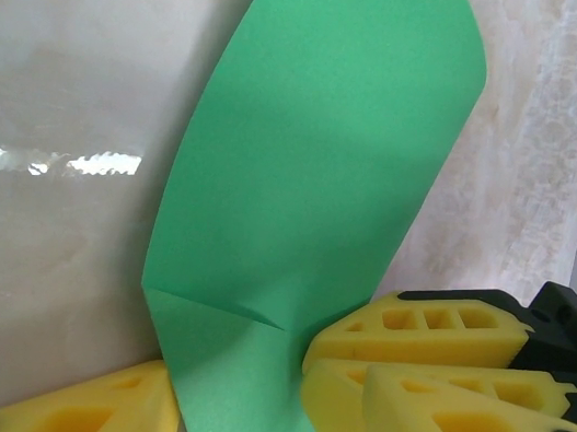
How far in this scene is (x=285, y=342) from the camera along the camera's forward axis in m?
0.117

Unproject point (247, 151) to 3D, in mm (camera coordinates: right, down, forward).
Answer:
(-9, -14, 95)

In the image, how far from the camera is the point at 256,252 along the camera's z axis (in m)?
0.102

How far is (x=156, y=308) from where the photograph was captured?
0.282 feet

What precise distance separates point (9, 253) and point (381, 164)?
0.096 meters

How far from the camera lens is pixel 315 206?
0.114m

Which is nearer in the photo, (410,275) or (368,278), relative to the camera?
(368,278)

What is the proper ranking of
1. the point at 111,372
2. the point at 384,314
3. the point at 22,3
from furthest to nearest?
the point at 384,314, the point at 111,372, the point at 22,3

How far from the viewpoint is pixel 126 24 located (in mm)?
75

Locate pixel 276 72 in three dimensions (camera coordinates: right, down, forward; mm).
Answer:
(-3, -32, 96)

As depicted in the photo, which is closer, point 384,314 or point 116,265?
point 116,265

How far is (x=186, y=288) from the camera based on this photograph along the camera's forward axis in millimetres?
91

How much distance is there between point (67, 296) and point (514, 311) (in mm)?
113

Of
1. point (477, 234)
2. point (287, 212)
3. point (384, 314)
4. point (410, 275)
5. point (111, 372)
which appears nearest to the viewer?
point (111, 372)

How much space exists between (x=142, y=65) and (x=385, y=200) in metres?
0.082

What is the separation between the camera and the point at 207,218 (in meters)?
0.091

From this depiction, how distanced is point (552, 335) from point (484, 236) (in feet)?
0.479

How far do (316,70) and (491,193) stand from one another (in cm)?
18.0

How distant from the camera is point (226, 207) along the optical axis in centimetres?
9.4

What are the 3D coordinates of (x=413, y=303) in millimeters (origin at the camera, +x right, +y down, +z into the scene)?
(37, 26, 130)

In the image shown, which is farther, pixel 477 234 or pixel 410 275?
pixel 477 234

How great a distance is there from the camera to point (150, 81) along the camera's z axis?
3.16 inches
